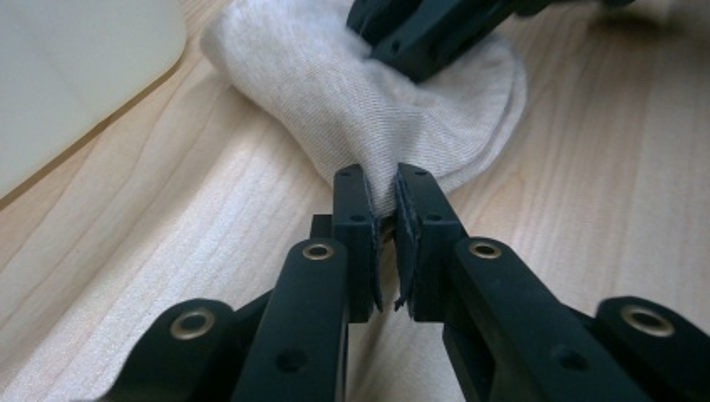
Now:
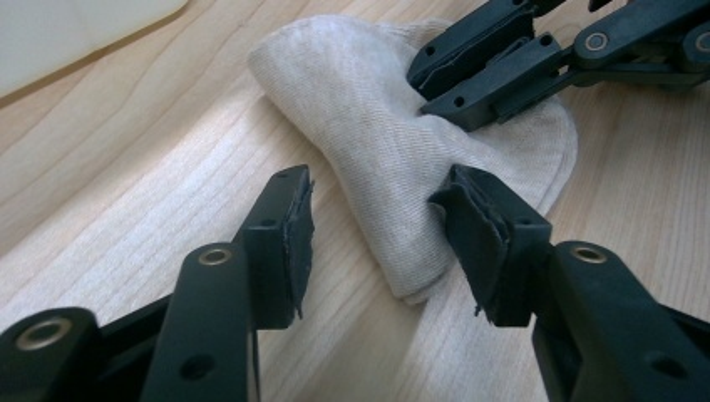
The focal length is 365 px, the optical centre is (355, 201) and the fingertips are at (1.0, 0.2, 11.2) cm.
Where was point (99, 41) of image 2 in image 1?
[102, 111]
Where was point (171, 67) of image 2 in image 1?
[174, 125]
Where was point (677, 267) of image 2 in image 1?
out of view
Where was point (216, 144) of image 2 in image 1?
[226, 200]
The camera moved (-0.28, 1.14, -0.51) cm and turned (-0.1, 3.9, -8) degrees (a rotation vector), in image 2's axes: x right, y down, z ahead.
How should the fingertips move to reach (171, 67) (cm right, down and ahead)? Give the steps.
Same point in image 1: (174, 125)
Lens distortion: small
Without the rotation = (174, 125) rotated by (0.1, -3.9, 8) degrees = (155, 94)
Disparity in y = 94 − 67 = 27 px
Pixels from centre = 94 − 201 = -107 px
Depth = (focal length × move down − pixels from centre × move ahead) ÷ disparity = (365 × 1.14 − (-107) × (-0.51)) ÷ 27 = (416.1 − 54.57) ÷ 27 = 361.53 ÷ 27 = 13.4 cm
Right of the camera = (x − centre x) × depth ÷ focal length = (171 − 355) × 13.4 ÷ 365 = -6.8 cm
Down from the camera = (y − centre y) × depth ÷ focal length = (67 − 201) × 13.4 ÷ 365 = -4.9 cm
Offset = (right, down, depth) − fingertips = (-6.8, -4.9, 13.4) − (1.0, 0.2, 11.2) = (-7.8, -5.1, 2.2) cm
Is that point where the fingertips would close? no
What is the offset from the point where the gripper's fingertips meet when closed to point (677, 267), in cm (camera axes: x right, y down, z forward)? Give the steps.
Same point in image 1: out of view, so can't triangulate
Depth ≈ 13.1 cm
Right of the camera = (x − centre x) × depth ÷ focal length = (677 − 355) × 13.1 ÷ 365 = 11.6 cm
Down from the camera = (y − centre y) × depth ÷ focal length = (267 − 201) × 13.1 ÷ 365 = 2.4 cm
Offset = (right, down, depth) − fingertips = (11.6, 2.4, 13.1) − (1.0, 0.2, 11.2) = (10.6, 2.2, 1.9) cm
Is that point where the fingertips would close? no
